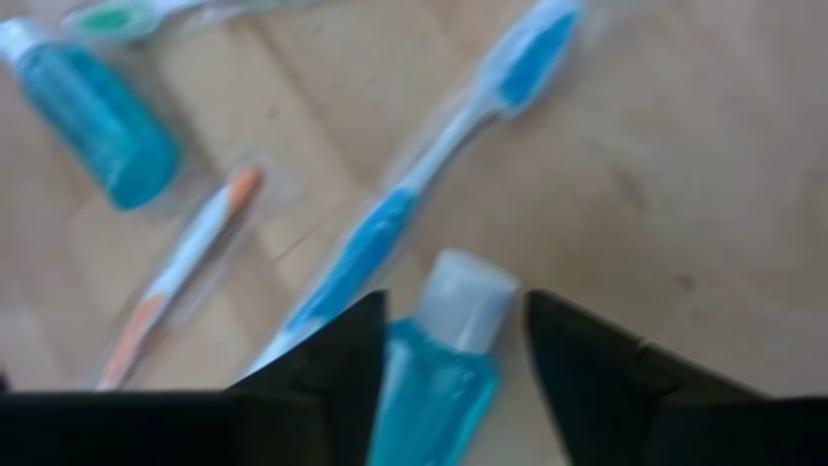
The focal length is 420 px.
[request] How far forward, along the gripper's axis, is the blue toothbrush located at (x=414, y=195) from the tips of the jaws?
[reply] 2.6 cm.
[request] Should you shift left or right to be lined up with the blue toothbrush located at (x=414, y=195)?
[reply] Left.
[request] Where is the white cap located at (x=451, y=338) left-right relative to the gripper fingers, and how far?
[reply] Left 0.1 cm.
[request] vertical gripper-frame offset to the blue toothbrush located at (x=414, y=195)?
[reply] Up 2.3 cm.
